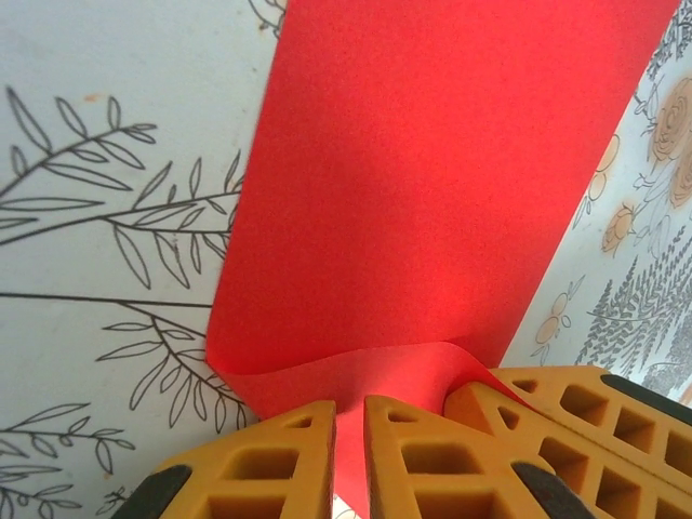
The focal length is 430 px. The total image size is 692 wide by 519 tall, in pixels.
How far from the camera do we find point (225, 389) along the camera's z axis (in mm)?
76

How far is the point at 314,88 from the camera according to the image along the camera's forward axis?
63mm

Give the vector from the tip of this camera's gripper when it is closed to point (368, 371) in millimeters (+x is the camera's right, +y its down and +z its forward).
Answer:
(4, -10, 3)

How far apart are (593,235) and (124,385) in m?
0.142

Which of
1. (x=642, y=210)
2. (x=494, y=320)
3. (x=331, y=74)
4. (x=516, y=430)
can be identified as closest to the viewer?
(x=331, y=74)

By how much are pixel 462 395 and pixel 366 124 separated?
3.08 inches

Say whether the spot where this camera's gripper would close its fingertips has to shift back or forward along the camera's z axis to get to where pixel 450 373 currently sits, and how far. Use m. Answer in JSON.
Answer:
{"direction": "forward", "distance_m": 0.022}

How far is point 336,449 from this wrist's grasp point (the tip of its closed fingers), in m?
0.013

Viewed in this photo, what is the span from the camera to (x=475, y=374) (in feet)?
0.377

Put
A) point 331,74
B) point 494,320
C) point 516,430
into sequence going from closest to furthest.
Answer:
point 331,74, point 516,430, point 494,320

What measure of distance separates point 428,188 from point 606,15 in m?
0.062

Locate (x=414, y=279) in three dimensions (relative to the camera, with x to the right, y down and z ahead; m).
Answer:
(0.016, 0.004, 0.094)

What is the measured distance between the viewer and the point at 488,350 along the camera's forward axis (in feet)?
0.417

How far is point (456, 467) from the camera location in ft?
0.235

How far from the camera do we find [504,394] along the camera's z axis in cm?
11.1

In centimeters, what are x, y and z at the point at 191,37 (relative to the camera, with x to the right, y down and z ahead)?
(-1.8, -2.7, 5.2)

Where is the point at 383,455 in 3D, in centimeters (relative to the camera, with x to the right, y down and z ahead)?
(0.7, 3.1, 6.7)

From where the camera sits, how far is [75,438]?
0.207ft

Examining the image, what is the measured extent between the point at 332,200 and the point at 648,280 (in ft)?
0.614

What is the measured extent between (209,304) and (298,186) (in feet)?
0.077

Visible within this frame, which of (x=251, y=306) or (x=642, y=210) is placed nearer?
(x=251, y=306)

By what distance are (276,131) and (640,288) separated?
19.7 cm

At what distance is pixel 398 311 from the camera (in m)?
0.095

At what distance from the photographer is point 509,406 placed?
106mm

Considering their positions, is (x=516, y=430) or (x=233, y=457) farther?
(x=516, y=430)

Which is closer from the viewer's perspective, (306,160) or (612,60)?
(306,160)

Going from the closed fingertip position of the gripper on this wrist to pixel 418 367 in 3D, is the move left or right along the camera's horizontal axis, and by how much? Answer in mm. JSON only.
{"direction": "right", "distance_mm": 18}
